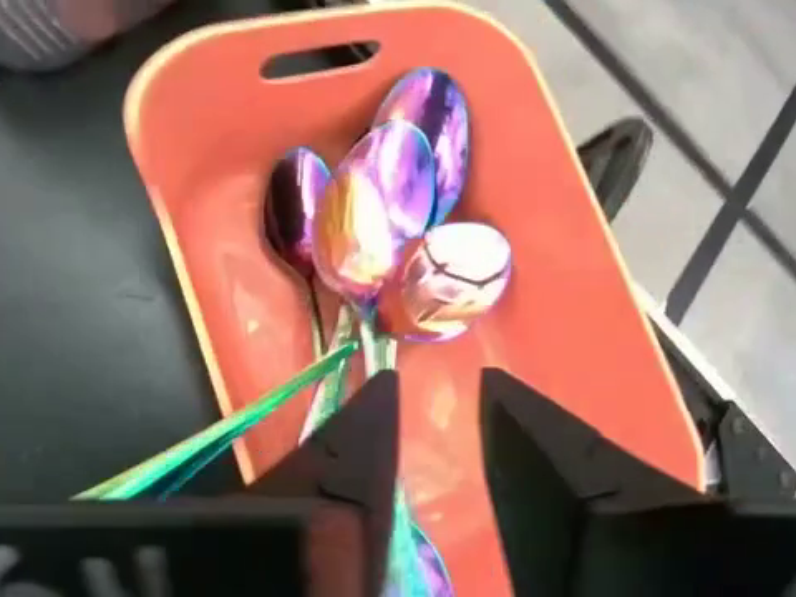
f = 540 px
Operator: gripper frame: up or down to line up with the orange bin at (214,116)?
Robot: up
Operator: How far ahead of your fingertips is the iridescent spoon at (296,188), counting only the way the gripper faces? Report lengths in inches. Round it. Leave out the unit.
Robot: 5
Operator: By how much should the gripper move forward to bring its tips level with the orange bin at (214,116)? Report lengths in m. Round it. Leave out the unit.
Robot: 0.09
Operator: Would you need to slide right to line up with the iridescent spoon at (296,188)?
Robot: no
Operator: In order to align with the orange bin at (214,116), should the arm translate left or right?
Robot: left
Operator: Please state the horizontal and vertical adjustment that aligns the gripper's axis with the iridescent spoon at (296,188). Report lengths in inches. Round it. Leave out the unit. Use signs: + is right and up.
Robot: -2, 1
